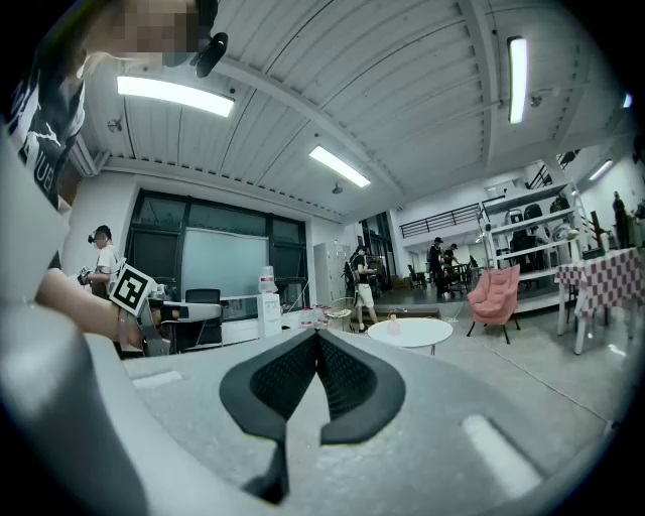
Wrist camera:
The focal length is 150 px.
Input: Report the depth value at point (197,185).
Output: 2034 mm.
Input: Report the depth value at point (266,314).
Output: 2235 mm.
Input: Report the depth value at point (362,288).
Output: 2707 mm.
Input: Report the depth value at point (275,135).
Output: 1668 mm.
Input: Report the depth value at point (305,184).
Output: 2842 mm.
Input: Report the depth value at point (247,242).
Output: 2887 mm.
